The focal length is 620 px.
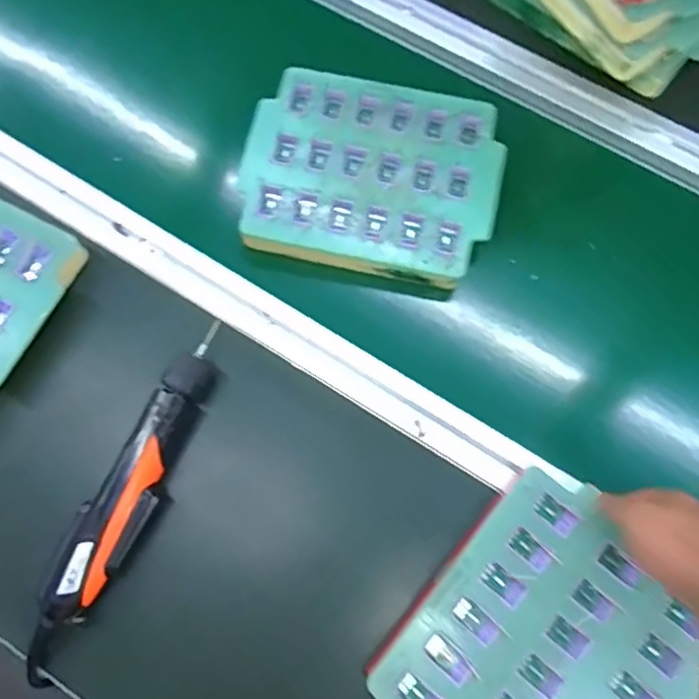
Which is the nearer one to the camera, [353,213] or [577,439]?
[353,213]

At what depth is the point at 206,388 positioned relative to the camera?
51.1 centimetres

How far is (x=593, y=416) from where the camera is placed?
1.533 meters

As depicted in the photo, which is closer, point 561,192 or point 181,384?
point 181,384

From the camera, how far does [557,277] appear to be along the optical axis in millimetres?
1478

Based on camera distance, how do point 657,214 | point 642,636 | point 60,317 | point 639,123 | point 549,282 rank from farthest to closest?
1. point 549,282
2. point 657,214
3. point 639,123
4. point 60,317
5. point 642,636

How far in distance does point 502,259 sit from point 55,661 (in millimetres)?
1289

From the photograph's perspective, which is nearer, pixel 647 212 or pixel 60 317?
pixel 60 317

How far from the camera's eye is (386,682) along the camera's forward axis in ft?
1.404

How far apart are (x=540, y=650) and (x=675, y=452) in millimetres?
1070

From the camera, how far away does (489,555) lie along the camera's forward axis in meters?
0.453

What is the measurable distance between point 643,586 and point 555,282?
3.718 ft

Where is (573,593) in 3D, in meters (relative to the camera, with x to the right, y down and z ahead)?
(0.161, 0.175, 0.447)

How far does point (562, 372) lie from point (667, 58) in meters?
1.066

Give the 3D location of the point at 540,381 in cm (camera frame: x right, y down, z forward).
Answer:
(49.0, 8.2, 159.9)

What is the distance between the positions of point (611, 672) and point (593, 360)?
1.162 meters

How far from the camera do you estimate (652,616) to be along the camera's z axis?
436mm

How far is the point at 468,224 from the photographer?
54.3cm

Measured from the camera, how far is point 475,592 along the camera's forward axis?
0.450m

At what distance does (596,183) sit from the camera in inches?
53.02

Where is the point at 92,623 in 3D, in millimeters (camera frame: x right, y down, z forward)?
(-202, 215, 488)

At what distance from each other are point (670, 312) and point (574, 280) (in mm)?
219

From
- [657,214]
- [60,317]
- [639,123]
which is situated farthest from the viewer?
[657,214]
